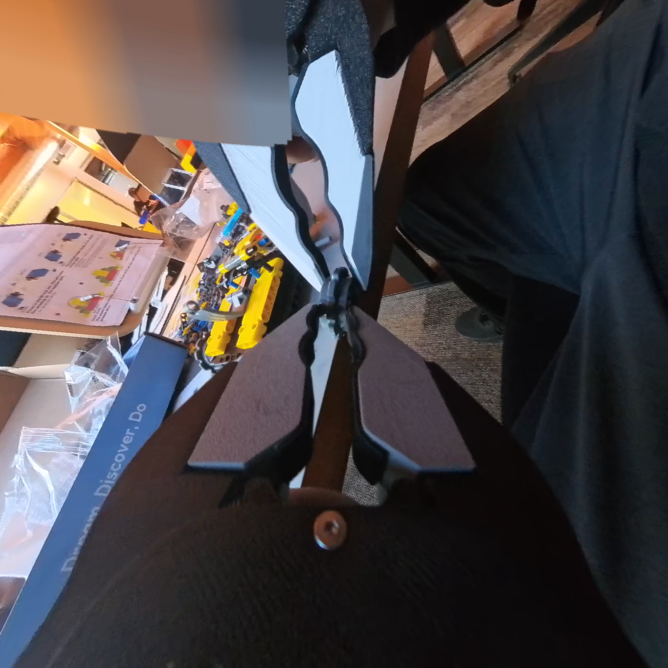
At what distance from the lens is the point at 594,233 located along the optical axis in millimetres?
200

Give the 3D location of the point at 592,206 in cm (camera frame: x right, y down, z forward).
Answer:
(18.8, -9.3, 20.4)

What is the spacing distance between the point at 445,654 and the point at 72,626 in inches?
2.15

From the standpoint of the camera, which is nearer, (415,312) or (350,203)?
(350,203)

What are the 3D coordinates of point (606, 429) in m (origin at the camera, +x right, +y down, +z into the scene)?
(0.140, 0.049, 0.144)

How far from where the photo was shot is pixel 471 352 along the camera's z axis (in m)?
0.811

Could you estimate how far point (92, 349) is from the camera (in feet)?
1.406

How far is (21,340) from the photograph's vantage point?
4.455 feet

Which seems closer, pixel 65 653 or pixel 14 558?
pixel 65 653

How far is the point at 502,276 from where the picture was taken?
0.461 m

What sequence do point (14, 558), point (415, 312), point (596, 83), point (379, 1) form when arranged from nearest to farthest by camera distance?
point (379, 1) → point (596, 83) → point (14, 558) → point (415, 312)

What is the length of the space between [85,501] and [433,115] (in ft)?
6.142

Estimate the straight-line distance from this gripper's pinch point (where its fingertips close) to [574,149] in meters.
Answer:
0.240

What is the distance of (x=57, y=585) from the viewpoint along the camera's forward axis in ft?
0.788

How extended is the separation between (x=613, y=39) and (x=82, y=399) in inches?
27.51

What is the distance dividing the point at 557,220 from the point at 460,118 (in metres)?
1.393

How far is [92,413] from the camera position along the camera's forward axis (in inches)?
15.45

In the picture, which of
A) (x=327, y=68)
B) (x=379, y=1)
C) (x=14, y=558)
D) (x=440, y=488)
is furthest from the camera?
(x=14, y=558)

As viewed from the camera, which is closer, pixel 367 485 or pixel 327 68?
pixel 327 68

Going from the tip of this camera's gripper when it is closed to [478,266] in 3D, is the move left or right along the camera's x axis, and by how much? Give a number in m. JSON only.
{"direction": "right", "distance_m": 0.229}

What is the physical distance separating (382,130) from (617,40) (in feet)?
0.588

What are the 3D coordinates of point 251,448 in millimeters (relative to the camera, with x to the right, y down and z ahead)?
(-20, 28, 67)

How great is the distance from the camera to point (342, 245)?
0.468 feet

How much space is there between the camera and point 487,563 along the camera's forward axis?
4.6 cm

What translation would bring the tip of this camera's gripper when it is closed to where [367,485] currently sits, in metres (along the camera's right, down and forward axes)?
(0.104, 0.481, 0.710)

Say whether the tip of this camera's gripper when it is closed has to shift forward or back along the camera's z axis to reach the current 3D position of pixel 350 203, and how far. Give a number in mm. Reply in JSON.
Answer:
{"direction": "back", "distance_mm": 18}

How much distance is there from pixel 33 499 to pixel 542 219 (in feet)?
1.904
